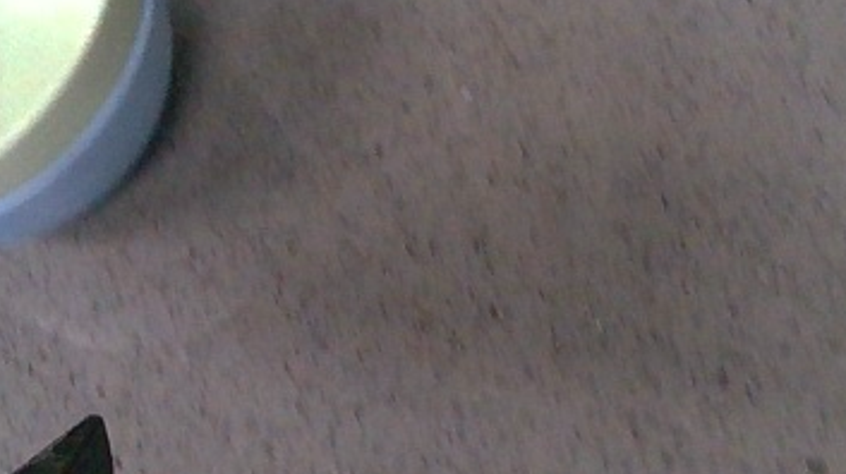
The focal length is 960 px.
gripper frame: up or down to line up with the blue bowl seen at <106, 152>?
down
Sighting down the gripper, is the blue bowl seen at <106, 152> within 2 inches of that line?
no
